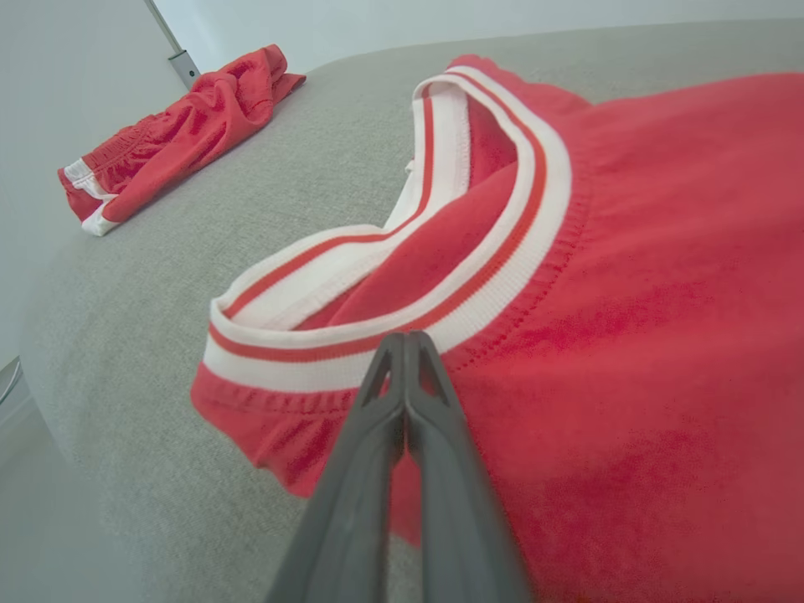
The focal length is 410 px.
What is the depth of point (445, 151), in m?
0.167
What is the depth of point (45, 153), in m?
0.756
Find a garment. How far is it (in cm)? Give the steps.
Position in the image: (172, 143)
Opposite edges: (71, 208), (287, 65)
Span in the image = sqrt((287 - 71)^2 + (208 - 65)^2) = 259 px
Physical span ≈ 24.7 cm
Distance from the camera = focal length * physical span / span in the image = 410 * 24.7 / 259 = 39.1 cm
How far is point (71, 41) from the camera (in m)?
0.743
